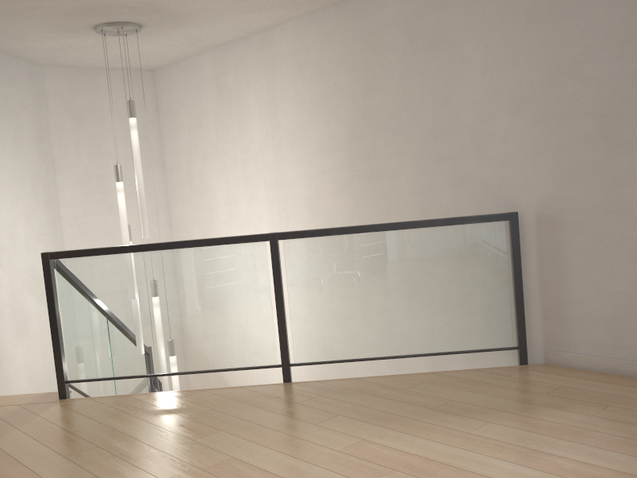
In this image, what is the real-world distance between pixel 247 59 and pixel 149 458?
4.09 meters

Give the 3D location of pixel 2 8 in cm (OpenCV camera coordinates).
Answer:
(-220, -160, 494)

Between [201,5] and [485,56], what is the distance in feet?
7.10

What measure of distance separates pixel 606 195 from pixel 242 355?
2.51 m

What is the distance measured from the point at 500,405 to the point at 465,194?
1598mm

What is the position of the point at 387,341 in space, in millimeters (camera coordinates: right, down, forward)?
(456, 679, 4639)

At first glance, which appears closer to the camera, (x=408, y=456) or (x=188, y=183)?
(x=408, y=456)

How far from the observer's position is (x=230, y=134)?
6.91 metres

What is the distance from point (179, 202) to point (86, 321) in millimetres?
3185

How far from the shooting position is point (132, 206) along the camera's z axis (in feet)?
25.3

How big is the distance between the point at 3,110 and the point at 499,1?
432 cm

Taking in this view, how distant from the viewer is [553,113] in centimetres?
431

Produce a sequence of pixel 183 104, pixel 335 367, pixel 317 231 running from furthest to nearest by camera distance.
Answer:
pixel 183 104
pixel 335 367
pixel 317 231

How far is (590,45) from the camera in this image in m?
4.08

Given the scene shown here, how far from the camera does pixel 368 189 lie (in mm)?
5585

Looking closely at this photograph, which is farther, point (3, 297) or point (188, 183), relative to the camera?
point (188, 183)

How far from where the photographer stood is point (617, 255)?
4.11m

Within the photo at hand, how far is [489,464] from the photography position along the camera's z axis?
310 centimetres

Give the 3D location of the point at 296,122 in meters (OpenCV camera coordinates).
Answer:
(-0.19, -1.01, 6.15)

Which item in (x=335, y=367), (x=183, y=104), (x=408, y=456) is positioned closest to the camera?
(x=408, y=456)

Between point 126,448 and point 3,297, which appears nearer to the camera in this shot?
point 126,448

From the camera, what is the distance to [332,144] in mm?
5829

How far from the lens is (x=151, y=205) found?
25.8 ft
